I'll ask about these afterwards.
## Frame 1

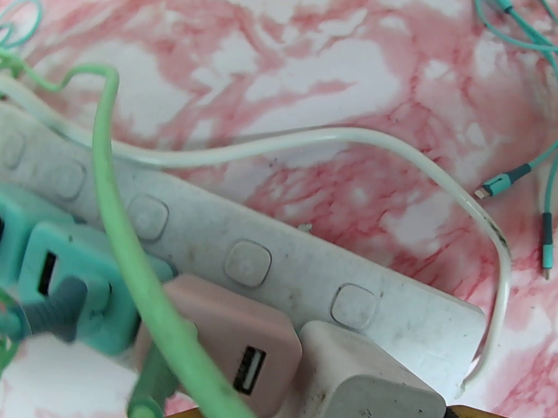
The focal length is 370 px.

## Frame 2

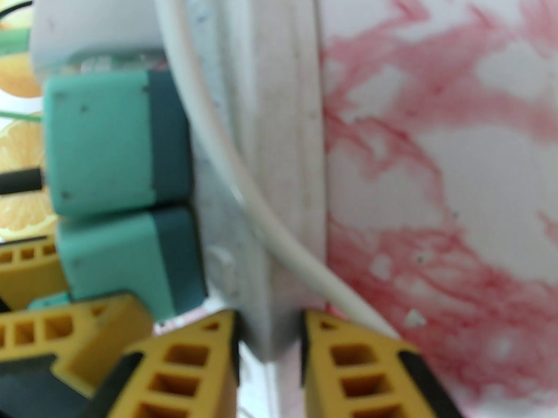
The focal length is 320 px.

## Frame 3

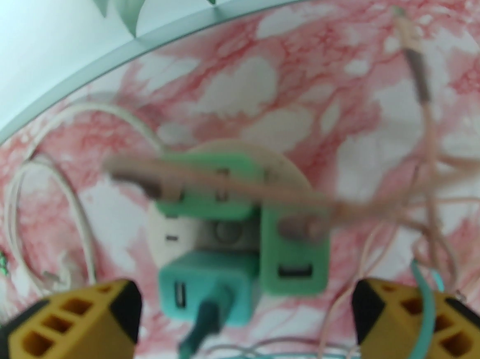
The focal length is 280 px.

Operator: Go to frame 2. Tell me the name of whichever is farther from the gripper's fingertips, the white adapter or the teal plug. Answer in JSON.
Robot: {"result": "white adapter"}
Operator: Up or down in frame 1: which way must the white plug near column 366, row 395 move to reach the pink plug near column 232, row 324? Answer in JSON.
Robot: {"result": "up"}
